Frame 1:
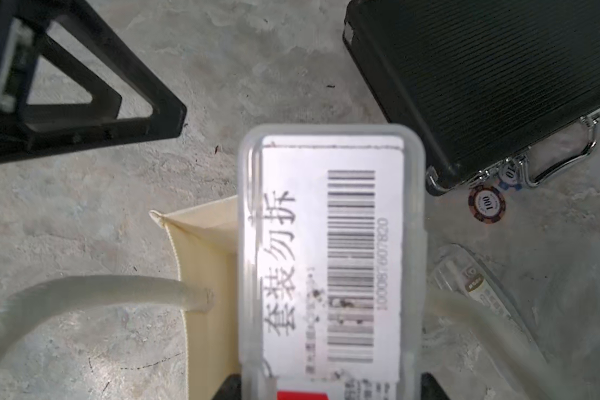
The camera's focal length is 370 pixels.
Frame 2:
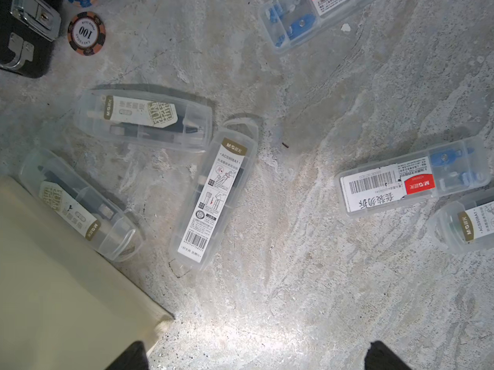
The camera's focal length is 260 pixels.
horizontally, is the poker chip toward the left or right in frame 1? right
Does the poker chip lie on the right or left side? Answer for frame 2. left
